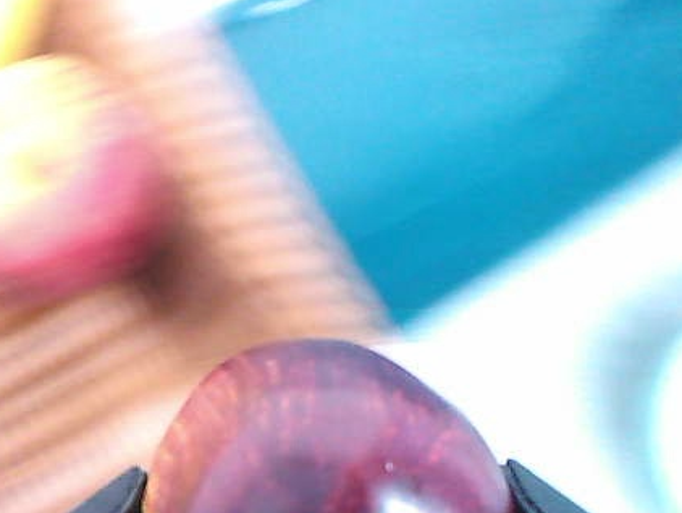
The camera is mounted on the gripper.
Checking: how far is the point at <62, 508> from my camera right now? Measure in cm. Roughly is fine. about 25 cm
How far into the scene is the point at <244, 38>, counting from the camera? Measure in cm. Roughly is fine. about 32 cm
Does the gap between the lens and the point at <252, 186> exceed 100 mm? yes
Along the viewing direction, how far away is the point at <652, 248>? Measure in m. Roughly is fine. about 0.32 m
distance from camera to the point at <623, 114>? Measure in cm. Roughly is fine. about 33 cm
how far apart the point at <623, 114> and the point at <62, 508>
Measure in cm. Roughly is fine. about 28 cm
